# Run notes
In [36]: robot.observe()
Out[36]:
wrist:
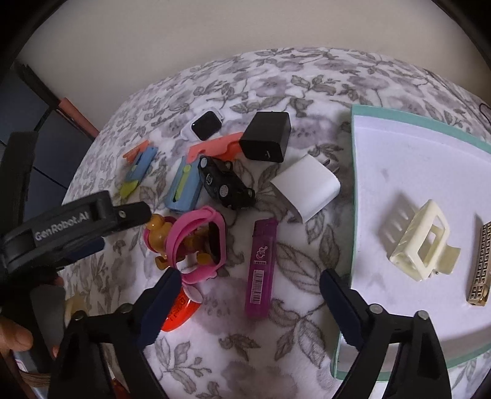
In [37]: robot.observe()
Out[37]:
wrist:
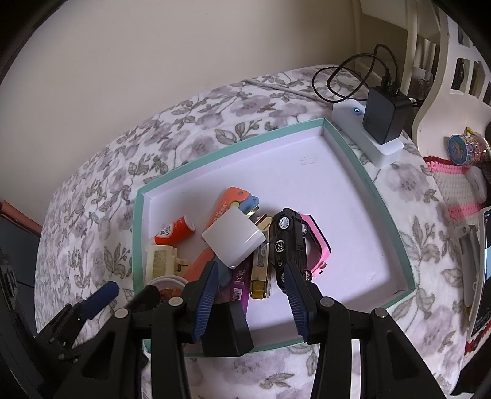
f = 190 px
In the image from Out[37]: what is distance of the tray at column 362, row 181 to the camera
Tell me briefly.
Depth: 181 millimetres.

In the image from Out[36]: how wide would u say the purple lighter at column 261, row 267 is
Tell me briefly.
Around 20 millimetres across.

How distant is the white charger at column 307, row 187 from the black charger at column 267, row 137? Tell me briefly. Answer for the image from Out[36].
About 65 millimetres.

